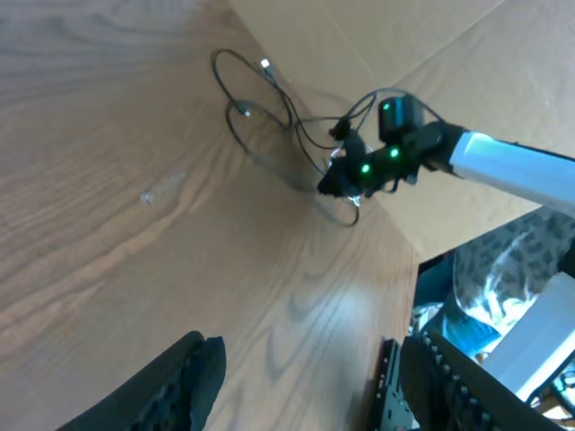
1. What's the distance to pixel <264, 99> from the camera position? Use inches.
30.5 inches
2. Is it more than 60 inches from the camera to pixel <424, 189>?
No
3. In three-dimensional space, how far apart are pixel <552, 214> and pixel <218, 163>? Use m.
1.053 metres
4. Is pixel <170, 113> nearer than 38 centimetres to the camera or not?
No
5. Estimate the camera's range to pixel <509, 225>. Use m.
1.201 metres
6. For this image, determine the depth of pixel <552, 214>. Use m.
1.120 metres
